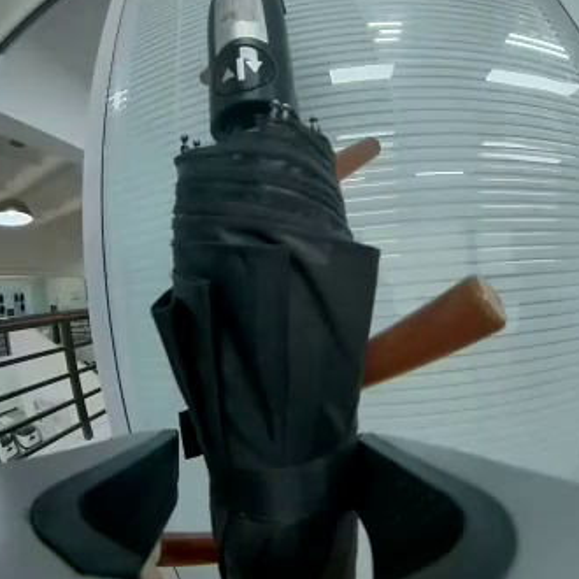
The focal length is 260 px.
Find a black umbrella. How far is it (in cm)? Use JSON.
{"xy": [262, 321], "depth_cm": 7.1}
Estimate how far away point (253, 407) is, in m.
0.08
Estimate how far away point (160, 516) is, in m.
0.09
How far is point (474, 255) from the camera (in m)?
0.31
